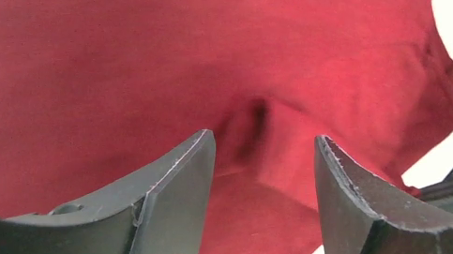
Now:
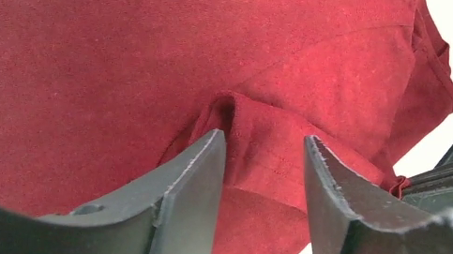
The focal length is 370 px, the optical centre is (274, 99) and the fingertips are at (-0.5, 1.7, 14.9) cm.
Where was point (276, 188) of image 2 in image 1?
[297, 188]
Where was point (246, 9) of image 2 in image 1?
[276, 23]
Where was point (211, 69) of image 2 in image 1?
[243, 76]
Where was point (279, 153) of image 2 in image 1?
[302, 154]
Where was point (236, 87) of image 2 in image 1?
[265, 93]
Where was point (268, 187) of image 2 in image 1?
[291, 187]
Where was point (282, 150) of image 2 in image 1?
[304, 152]
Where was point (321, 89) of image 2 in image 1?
[339, 99]
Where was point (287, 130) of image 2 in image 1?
[310, 134]
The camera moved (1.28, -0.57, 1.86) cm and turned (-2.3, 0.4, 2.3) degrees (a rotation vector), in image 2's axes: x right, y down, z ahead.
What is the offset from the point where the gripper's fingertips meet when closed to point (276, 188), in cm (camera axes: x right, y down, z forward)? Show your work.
In image 1: (297, 188)
Lens distortion: small
Corrected for the turn = (297, 188) rotated by (2.3, -0.4, -2.3) degrees = (297, 171)
Disparity in x = 297 − 276 = 21 px
Pixels from centre = 297 − 274 = 23 px
Depth = (focal length × move right − pixels from centre × move ahead) ÷ disparity = (370 × 1.28 − 23 × 1.86) ÷ 21 = (473.6 − 42.78) ÷ 21 = 430.82 ÷ 21 = 20.5 cm
Right of the camera = (x − centre x) × depth ÷ focal length = (276 − 274) × 20.5 ÷ 370 = 0.1 cm
Down from the camera = (y − centre y) × depth ÷ focal length = (188 − 99) × 20.5 ÷ 370 = 4.9 cm
From the fingertips = (right, down, depth) − fingertips = (0.1, 4.9, 20.5) − (-0.5, 1.7, 14.9) = (0.6, 3.2, 5.6) cm
Is that point where the fingertips would close? no
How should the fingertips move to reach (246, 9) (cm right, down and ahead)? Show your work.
In image 1: (276, 23)
Lens distortion: small
Corrected for the turn = (276, 23) rotated by (2.3, -0.4, -2.3) degrees = (270, 7)
Disparity in x = 270 − 246 = 24 px
Pixels from centre = 270 − 274 = -4 px
Depth = (focal length × move right − pixels from centre × move ahead) ÷ disparity = (370 × 1.28 − (-4) × 1.86) ÷ 24 = (473.6 − (-7.44)) ÷ 24 = 481.04 ÷ 24 = 20.0 cm
Right of the camera = (x − centre x) × depth ÷ focal length = (246 − 274) × 20.0 ÷ 370 = -1.5 cm
Down from the camera = (y − centre y) × depth ÷ focal length = (9 − 99) × 20.0 ÷ 370 = -4.9 cm
From the fingertips = (right, down, depth) − fingertips = (-1.5, -4.9, 20.0) − (-0.5, 1.7, 14.9) = (-1.0, -6.6, 5.1) cm
Is that point where the fingertips would close? no
